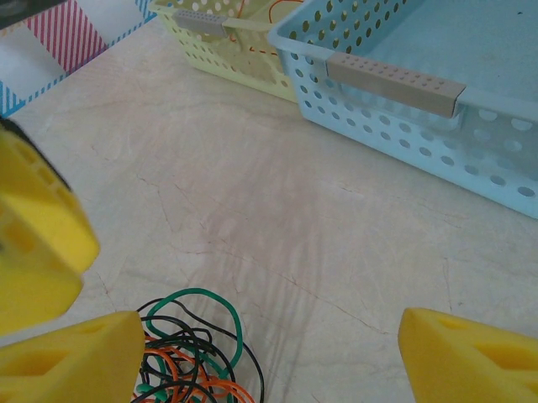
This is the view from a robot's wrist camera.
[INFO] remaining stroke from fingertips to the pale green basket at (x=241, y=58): 27.3cm
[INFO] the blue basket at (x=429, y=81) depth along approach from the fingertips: 10.7cm
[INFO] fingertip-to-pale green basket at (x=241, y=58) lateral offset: left 2.5cm
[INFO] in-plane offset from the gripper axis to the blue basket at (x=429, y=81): right 8.0cm, up 5.4cm
